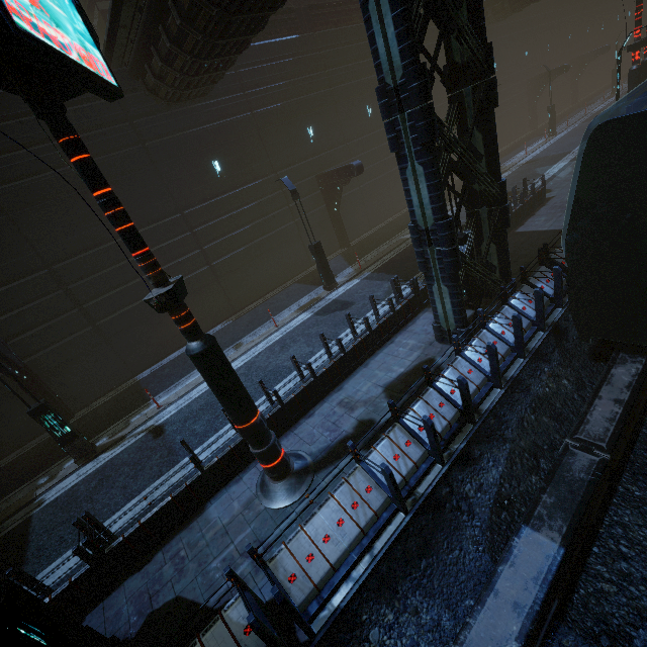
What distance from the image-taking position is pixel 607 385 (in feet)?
23.0

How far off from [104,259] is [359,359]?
12.4 meters

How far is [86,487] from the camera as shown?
32.3 feet

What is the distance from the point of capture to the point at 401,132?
6941mm

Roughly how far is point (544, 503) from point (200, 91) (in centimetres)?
1869

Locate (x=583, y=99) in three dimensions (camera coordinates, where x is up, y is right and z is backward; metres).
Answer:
(28.75, 33.42, -41.53)

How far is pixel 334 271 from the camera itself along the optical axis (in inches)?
741

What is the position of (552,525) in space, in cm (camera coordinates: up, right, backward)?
(-328, 372, -525)

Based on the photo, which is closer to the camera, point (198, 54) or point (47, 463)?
point (198, 54)

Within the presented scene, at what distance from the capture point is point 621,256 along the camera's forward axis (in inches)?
256

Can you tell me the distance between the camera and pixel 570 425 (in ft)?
23.7

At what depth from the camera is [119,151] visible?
14195 millimetres

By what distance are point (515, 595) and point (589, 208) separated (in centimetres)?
696

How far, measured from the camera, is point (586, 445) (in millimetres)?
6109

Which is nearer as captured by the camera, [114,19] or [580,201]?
[580,201]

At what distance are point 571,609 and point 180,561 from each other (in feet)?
22.8

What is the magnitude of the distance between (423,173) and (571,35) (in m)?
52.2

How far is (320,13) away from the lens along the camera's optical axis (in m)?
19.4

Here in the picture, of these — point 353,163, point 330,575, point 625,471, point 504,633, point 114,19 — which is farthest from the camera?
point 353,163

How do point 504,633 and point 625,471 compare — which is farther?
point 625,471

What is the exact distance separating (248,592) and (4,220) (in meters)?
15.7

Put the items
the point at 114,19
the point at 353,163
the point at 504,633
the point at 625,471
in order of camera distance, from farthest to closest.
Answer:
1. the point at 353,163
2. the point at 114,19
3. the point at 625,471
4. the point at 504,633

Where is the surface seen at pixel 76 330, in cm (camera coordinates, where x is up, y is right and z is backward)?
(-29, -1088, -1423)
